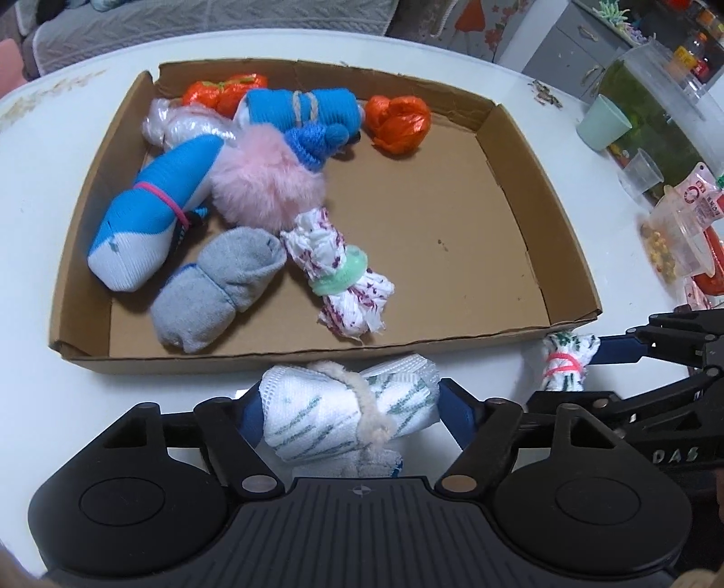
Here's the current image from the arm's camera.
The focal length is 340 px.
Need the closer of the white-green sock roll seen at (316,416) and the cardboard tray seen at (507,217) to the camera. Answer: Going with the white-green sock roll.
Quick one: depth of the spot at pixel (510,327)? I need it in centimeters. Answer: About 21.3 cm from the camera.
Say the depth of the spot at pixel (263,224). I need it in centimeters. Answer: Roughly 16.6 cm from the viewpoint.
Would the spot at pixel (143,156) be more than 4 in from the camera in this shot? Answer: Yes.
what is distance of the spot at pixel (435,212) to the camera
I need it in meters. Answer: Close to 0.233 m.
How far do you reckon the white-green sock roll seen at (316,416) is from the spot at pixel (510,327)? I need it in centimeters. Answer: Looks like 15.5 cm.
